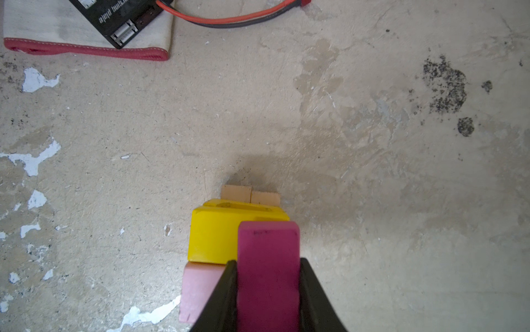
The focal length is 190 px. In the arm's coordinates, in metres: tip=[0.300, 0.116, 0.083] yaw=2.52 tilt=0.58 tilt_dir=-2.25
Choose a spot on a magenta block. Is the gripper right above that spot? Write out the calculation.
Magenta block: at (268, 244)
Spot straight below the gripper: (262, 272)
Gap right in the image ≈ 0.003 m
Gap up in the image ≈ 0.015 m
Image right, in the arm's axes = (cos(yaw), sin(yaw)) = (cos(2.52), sin(2.52)) = (-0.813, 0.582)
Image up, in the arm's axes = (-sin(yaw), cos(yaw)) = (-0.582, -0.813)
Move = gap right * image right + gap up * image up = 0.003 * (-0.813, 0.582) + 0.015 * (-0.582, -0.813) = (-0.011, -0.010) m
Goal = tip + move = (0.300, 0.116) + (-0.011, -0.010) = (0.289, 0.106) m
Length of the move = sqrt((-0.011)^2 + (-0.010)^2) = 0.015 m
Lined up (within 0.02 m)? 0.015 < 0.02, so yes
